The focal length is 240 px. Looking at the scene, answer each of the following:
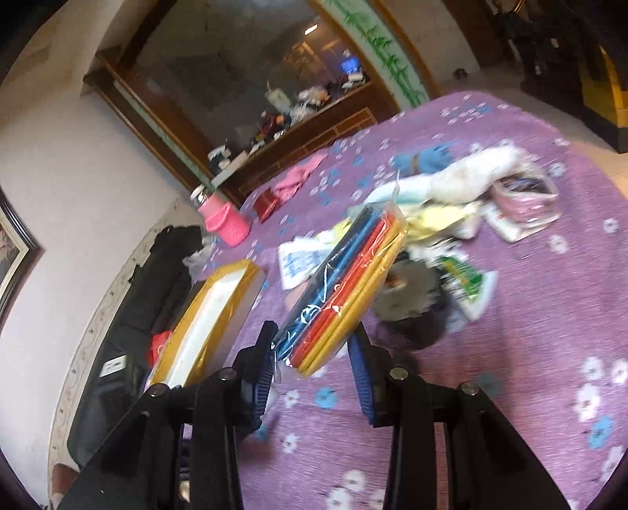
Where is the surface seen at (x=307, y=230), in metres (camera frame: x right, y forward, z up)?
(-0.010, 0.430, 0.060)

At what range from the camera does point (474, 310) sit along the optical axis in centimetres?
16.3

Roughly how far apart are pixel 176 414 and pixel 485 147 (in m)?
0.439

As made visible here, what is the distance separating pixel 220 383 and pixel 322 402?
6.39 inches

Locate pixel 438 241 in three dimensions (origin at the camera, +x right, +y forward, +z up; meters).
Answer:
(0.129, 0.225, 0.023)

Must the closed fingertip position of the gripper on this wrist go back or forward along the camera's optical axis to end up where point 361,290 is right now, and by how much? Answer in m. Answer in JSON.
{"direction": "back", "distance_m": 0.032}

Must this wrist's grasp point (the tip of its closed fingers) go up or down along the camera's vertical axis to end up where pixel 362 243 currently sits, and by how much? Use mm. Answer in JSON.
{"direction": "up", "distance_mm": 45}

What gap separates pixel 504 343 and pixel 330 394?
0.157 m

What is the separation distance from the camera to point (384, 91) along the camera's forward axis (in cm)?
91.5

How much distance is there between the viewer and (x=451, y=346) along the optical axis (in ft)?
0.531

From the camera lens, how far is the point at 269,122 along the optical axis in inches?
47.18

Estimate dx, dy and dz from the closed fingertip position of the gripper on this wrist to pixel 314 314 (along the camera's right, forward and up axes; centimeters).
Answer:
(0.0, -3.2, 1.6)

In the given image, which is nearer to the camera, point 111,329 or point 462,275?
point 462,275

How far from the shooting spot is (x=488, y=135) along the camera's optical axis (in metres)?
0.278

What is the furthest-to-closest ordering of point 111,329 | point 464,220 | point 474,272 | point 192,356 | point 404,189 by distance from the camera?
point 111,329
point 192,356
point 404,189
point 464,220
point 474,272

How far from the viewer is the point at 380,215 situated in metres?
0.101

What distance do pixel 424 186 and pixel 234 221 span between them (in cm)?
48.7

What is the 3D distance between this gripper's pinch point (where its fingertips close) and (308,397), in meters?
0.124

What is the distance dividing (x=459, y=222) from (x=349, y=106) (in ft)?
3.584

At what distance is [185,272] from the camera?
1.359 meters

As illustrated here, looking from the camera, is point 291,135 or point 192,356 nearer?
point 192,356

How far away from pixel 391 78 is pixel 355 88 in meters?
0.251

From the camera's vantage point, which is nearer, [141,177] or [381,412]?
[381,412]

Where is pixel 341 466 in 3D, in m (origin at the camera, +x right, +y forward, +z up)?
(0.022, 0.141, -0.161)

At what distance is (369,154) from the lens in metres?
0.495

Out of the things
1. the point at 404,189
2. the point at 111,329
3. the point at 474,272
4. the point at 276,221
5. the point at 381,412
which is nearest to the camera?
the point at 381,412

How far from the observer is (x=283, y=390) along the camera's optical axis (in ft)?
0.764
